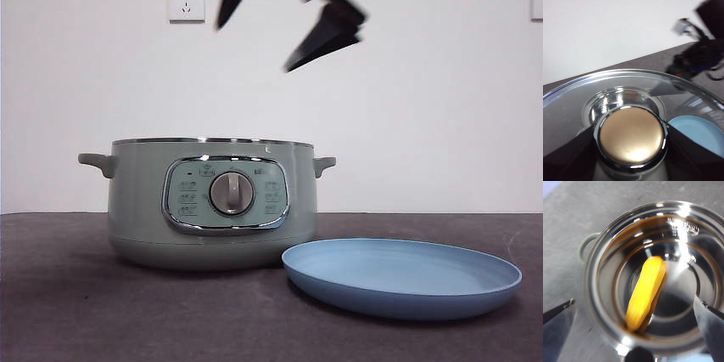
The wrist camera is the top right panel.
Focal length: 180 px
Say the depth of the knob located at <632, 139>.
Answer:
The estimated depth of the knob located at <632, 139> from the camera is 0.092 m.
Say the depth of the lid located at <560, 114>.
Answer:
The estimated depth of the lid located at <560, 114> from the camera is 0.192 m.
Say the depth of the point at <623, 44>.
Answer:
The estimated depth of the point at <623, 44> from the camera is 0.956 m.
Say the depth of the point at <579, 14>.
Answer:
The estimated depth of the point at <579, 14> from the camera is 0.762 m.
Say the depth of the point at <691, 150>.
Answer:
The estimated depth of the point at <691, 150> from the camera is 0.089 m.
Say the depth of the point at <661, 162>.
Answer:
The estimated depth of the point at <661, 162> from the camera is 0.092 m.
